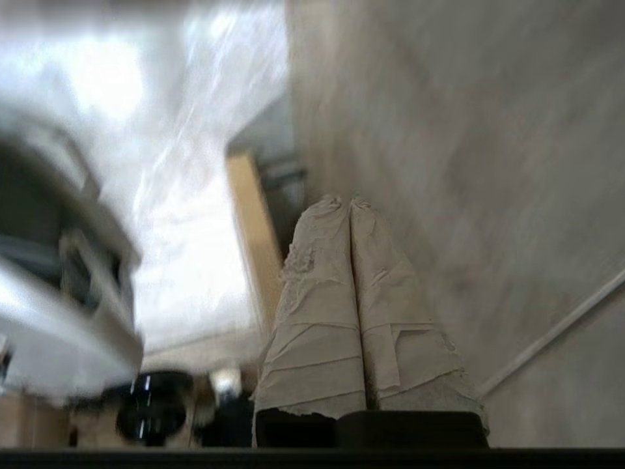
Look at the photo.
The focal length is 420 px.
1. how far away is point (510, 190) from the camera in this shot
around 0.194 meters
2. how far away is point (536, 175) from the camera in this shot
around 0.176 meters
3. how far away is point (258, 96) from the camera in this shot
around 0.642 meters
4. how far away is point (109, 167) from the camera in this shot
around 0.657 meters
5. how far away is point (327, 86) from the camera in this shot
around 0.451 meters
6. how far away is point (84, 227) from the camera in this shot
around 0.687 meters
